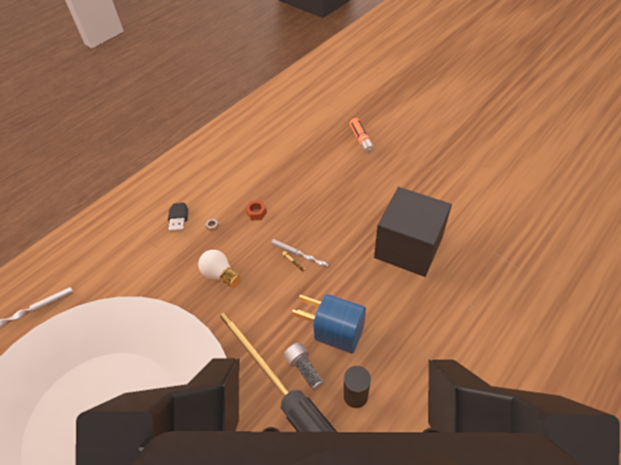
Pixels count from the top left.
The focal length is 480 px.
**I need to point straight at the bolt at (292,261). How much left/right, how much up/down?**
0.020 m to the left and 0.031 m up

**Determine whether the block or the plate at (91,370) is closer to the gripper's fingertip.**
the block

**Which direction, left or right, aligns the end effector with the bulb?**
left

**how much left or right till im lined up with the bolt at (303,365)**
0.011 m to the left

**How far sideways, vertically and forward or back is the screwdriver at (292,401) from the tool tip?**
0.018 m to the left, 0.053 m down and 0.141 m forward

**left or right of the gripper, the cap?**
right

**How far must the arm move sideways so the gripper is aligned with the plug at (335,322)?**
0.010 m to the right

